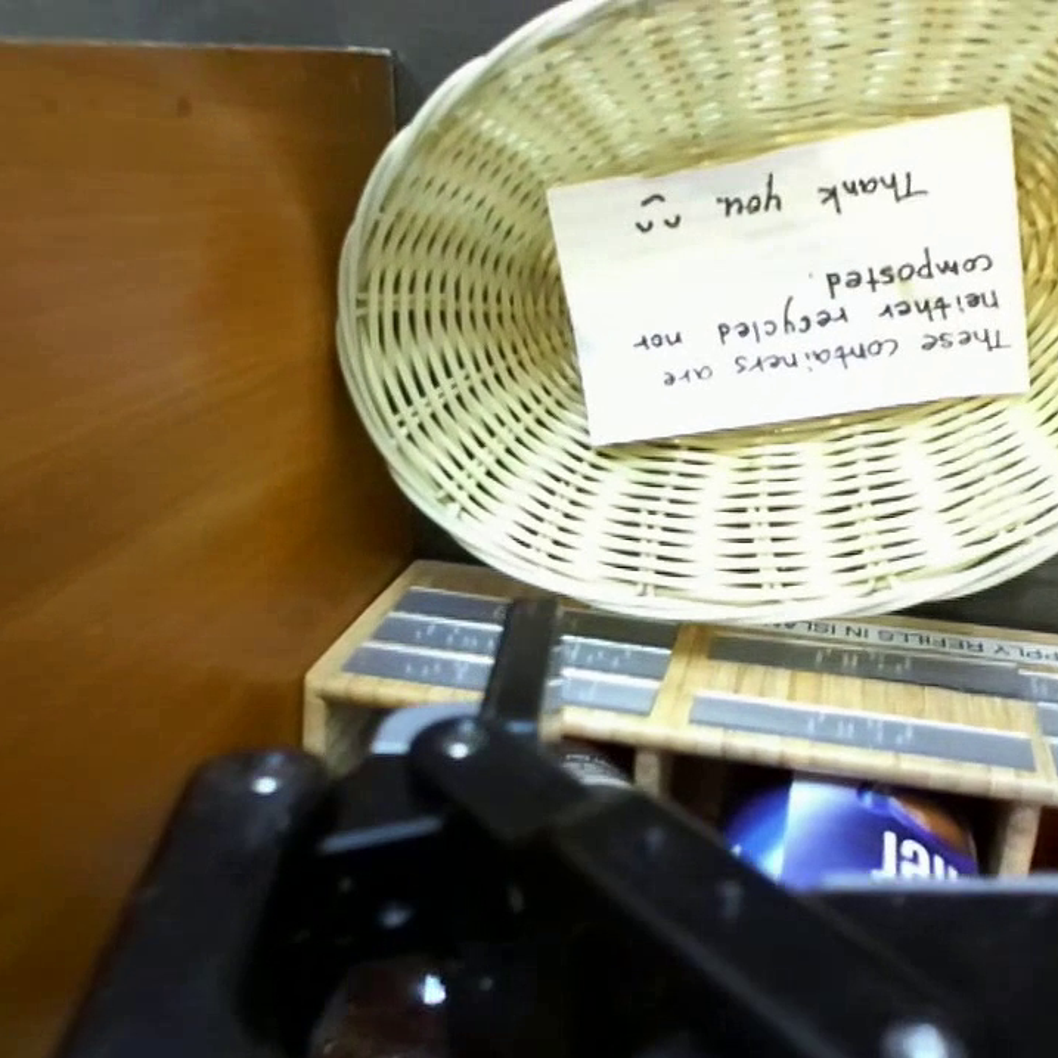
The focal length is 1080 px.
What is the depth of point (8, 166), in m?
0.18
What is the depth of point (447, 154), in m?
0.28
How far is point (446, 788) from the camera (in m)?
0.11
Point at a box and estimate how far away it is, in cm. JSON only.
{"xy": [847, 694], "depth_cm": 29.9}
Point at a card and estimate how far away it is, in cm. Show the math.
Position in the image: (796, 273)
Edge pixels: (567, 305), (1019, 248)
Size in pixels = sqrt((1019 - 567)**2 + (305 - 248)**2) = 456 px
Real size ~ 12.6 cm
Distance = focal length * real size / size in pixels = 1080 * 12.6 / 456 = 29.8 cm
